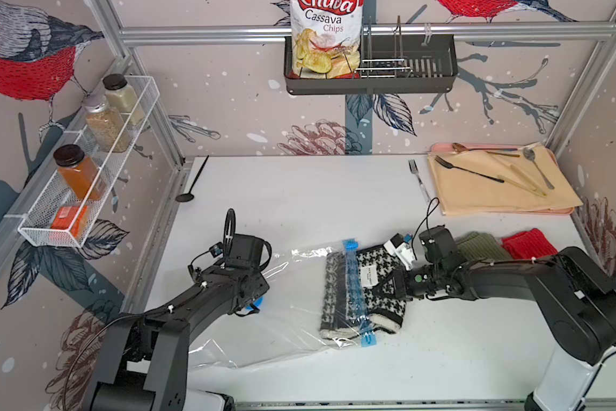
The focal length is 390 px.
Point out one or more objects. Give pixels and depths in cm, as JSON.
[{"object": "green knitted cloth", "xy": [481, 249], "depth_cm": 96.7}, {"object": "silver spoon on placemat", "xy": [528, 152], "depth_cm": 122.8}, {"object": "small orange box", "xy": [67, 218], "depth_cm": 68.1}, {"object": "orange spice jar black lid", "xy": [84, 178], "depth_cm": 68.8}, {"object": "tan spice jar", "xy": [109, 130], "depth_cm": 77.0}, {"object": "pink tray under placemat", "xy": [444, 148], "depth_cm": 124.1}]
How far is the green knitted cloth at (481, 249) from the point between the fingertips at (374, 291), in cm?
29.1
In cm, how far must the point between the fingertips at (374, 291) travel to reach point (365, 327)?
9.0
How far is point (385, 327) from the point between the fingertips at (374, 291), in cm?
9.7
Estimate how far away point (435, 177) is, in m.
1.172
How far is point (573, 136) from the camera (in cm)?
118.0
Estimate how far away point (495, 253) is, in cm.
96.3
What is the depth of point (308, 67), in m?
0.890
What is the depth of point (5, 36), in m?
0.668
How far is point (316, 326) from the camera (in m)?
0.881
